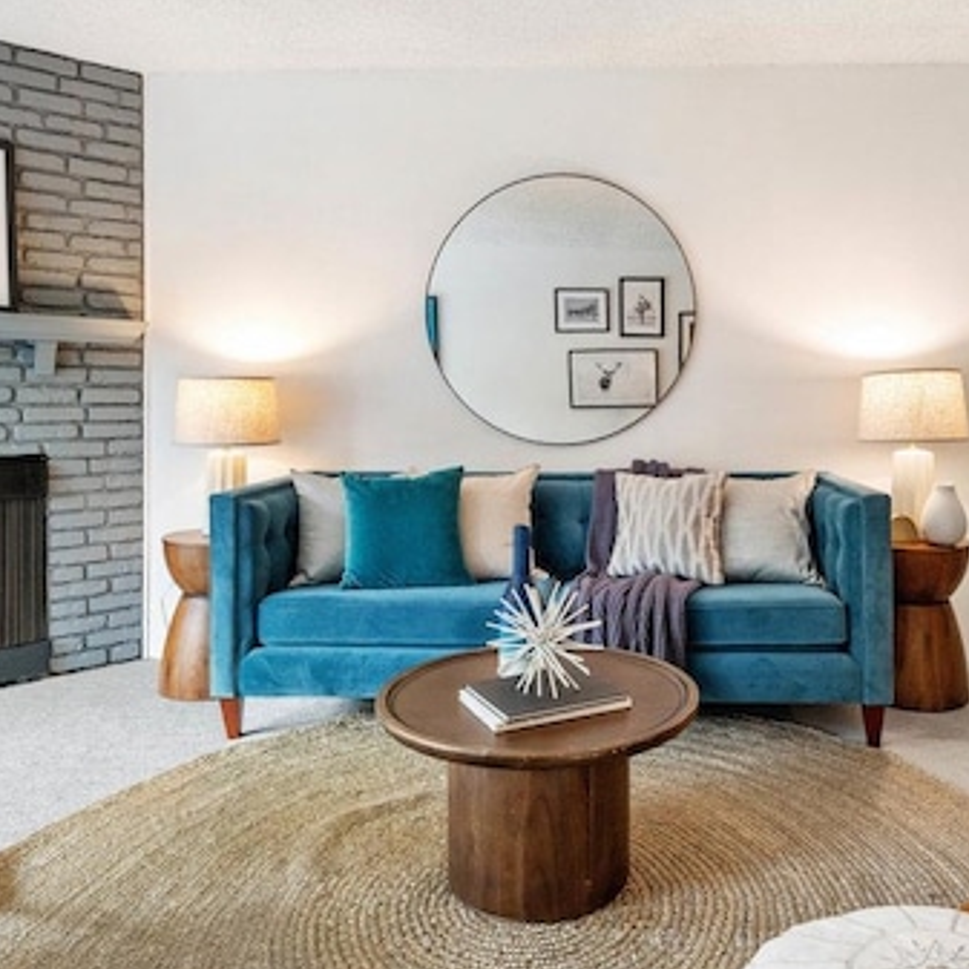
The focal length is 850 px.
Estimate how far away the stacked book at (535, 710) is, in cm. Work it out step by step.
Endpoints: (468, 713), (615, 686)
True size ~ 32.8 cm
Size in the image = sqrt((615 - 468)**2 + (713 - 686)**2) = 149 px
Depth = focal length * true size / size in the image = 850 * 32.8 / 149 = 187.1 cm
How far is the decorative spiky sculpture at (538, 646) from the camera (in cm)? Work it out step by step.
Endpoints: (549, 581), (549, 698)
True size ~ 26.7 cm
Size in the image = 698 - 581 = 117 px
Depth = focal length * true size / size in the image = 850 * 26.7 / 117 = 194.0 cm
